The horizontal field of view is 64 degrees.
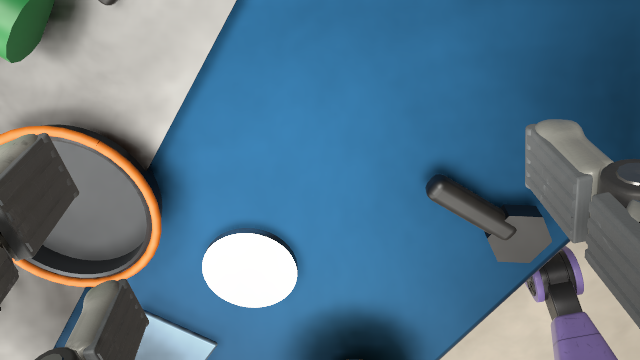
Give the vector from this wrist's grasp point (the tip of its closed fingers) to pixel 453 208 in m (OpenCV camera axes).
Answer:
(0.114, 0.019, 0.272)

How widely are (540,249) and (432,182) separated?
0.117 metres

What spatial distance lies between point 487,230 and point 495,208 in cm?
2.0

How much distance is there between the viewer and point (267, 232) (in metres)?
0.470

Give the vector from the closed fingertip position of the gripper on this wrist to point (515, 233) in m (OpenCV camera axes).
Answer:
(0.170, 0.041, 0.285)

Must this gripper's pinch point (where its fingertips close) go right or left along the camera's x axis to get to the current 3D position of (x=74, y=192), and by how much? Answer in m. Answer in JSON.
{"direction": "left", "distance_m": 0.066}

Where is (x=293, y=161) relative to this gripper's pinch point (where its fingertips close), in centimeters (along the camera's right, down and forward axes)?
(-1.9, -2.1, 28.0)

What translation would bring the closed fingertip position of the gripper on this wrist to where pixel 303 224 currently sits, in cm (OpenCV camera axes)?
(-1.2, 3.5, 31.1)

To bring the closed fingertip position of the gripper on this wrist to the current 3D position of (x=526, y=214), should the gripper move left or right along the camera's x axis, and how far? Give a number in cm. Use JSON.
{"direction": "right", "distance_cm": 17.7}

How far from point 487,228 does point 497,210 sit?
0.017 m

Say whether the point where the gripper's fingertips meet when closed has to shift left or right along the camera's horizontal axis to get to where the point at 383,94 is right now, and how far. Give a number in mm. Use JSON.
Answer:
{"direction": "right", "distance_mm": 53}

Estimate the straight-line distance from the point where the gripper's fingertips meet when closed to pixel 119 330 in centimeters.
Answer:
7.1

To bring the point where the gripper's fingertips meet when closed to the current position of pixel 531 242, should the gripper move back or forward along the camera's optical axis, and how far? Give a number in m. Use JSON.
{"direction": "forward", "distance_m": 0.289}

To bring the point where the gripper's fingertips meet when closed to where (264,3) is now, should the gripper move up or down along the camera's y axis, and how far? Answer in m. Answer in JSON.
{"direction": "up", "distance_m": 0.133}

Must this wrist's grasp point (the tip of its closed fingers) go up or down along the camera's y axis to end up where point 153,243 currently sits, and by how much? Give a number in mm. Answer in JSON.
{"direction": "down", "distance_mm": 49}

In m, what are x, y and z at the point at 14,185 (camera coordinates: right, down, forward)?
(-0.072, 0.001, 0.121)

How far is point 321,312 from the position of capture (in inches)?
20.39

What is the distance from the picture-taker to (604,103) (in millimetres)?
400

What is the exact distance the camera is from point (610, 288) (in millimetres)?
113

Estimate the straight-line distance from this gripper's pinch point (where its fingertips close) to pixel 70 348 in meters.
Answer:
0.080
